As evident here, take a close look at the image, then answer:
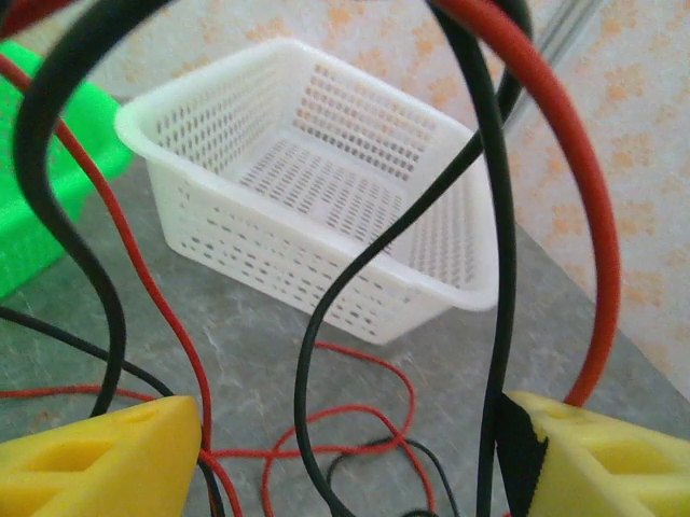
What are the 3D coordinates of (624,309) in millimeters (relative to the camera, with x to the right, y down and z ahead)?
(395, 69, 582)

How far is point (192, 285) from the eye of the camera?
12.33 inches

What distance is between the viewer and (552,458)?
68mm

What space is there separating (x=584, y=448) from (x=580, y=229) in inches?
25.71

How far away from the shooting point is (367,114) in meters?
0.52

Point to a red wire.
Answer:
(592, 215)

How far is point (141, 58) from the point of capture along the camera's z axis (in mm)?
448

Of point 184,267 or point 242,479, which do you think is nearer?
point 242,479

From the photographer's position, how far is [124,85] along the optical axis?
45.8cm

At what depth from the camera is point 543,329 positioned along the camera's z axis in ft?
1.51

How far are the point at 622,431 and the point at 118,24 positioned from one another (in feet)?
0.31

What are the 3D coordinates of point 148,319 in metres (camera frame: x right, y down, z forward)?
(-0.126, 0.039, 0.279)

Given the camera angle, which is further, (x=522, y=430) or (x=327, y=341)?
(x=327, y=341)

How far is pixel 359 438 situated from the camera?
277 mm

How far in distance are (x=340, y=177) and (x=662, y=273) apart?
0.43 metres

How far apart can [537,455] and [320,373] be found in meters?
0.24

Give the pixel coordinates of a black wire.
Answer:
[307, 357]

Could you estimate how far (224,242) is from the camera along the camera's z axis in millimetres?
289

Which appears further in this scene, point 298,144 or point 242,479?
point 298,144
